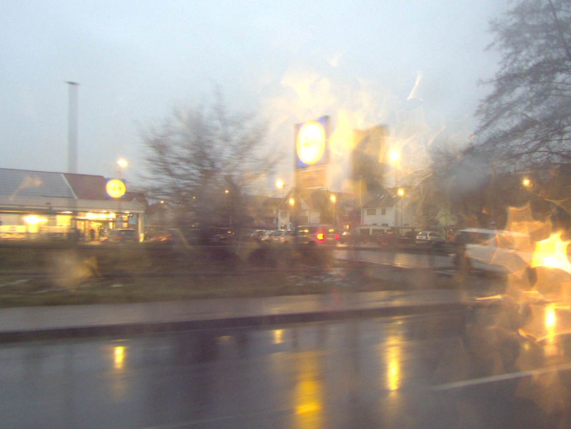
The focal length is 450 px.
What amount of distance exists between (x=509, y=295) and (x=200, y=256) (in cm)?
1046

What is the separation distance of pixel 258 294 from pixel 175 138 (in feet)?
29.4

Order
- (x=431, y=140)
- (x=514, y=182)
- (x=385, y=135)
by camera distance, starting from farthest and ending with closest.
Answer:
(x=431, y=140) → (x=514, y=182) → (x=385, y=135)

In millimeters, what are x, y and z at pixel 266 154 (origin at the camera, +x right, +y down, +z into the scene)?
(-747, -2189, 17100)

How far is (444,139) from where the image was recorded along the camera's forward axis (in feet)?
93.3

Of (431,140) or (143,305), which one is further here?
(431,140)

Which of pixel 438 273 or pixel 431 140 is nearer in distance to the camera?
pixel 438 273

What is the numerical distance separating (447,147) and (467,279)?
15585 mm

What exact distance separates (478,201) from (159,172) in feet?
61.0

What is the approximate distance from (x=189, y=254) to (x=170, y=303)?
842cm

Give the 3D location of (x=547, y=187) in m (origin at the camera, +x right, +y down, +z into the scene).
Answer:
(12.05, -1.20, 21.19)

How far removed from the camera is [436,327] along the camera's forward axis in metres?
15.1

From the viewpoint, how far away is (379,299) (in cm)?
981

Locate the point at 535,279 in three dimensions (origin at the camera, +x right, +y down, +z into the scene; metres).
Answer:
(7.89, 1.99, 14.44)

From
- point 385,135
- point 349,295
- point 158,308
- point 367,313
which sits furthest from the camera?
point 385,135

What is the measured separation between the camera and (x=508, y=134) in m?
22.8

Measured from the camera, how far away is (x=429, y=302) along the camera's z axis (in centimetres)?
977

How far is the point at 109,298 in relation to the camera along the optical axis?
28.6 feet

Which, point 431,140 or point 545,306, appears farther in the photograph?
point 431,140

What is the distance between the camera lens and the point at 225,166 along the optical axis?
1606 cm

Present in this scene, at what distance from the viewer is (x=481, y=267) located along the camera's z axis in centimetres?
1590

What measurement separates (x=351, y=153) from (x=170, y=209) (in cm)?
820

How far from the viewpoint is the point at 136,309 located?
803 cm
